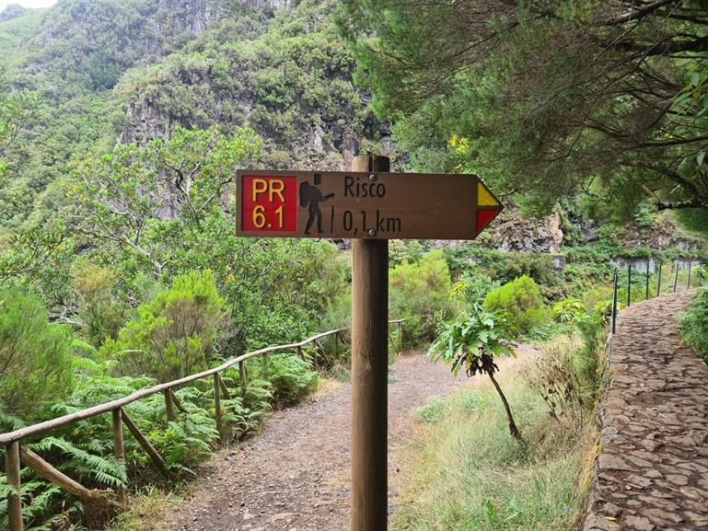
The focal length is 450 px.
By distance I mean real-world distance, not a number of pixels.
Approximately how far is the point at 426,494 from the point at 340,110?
46031 millimetres

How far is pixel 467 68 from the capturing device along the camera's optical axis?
4.21m

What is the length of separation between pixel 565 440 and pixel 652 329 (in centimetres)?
399

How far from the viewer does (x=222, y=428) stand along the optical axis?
5.15 m

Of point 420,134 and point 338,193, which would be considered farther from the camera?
point 420,134

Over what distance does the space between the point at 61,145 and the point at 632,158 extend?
38.9 meters

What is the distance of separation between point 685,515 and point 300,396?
5588 millimetres

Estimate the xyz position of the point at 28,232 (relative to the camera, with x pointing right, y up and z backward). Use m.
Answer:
(-4.55, 0.46, -6.34)

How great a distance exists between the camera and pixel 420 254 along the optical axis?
2259 centimetres

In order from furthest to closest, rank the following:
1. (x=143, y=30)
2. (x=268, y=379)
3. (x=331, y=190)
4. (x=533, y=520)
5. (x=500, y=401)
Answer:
1. (x=143, y=30)
2. (x=268, y=379)
3. (x=500, y=401)
4. (x=533, y=520)
5. (x=331, y=190)

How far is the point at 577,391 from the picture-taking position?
4.57 meters

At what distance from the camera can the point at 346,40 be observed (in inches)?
184

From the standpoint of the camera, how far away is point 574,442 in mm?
3766

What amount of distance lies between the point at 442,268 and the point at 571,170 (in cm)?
1153

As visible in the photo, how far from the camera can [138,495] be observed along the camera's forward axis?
3.64 metres

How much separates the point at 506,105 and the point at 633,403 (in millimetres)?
2683

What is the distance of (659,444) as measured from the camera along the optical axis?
2.98 metres

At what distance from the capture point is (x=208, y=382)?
581cm

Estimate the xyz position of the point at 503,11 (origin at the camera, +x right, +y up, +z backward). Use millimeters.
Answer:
(1180, 2011, -3597)

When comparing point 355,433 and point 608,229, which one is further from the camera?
point 608,229

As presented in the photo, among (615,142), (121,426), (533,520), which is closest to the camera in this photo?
(533,520)

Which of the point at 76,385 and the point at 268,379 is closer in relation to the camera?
the point at 76,385

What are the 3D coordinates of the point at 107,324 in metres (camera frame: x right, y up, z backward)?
(-4.97, -1.19, -9.15)
